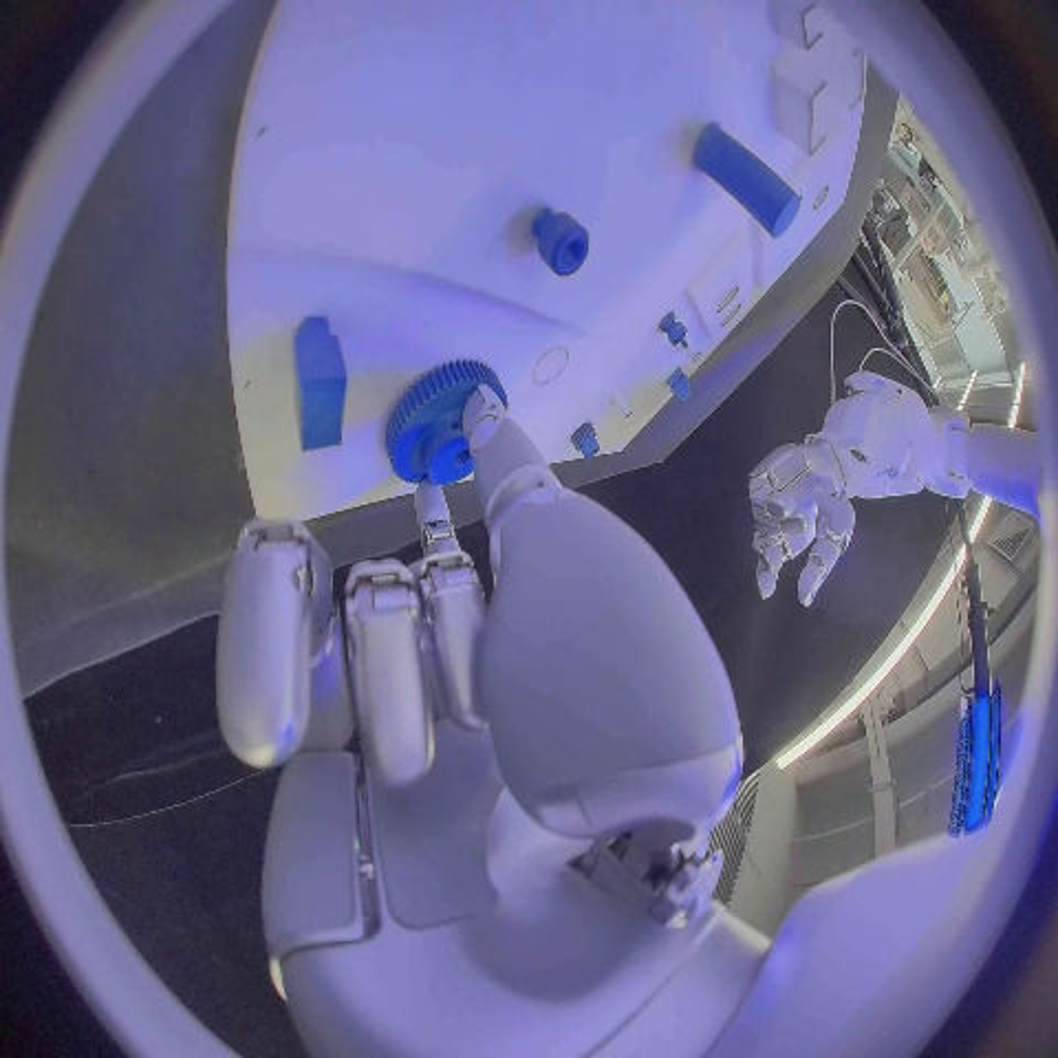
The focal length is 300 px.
### Which image half, left or right, should the arm drop a lid in so it is on the other side from the blue block at pixel x=318, y=382?
(A) left
(B) right
B

### Where should a highlight box go to cover the blue block at pixel x=318, y=382, left or right?
(A) left
(B) right
A

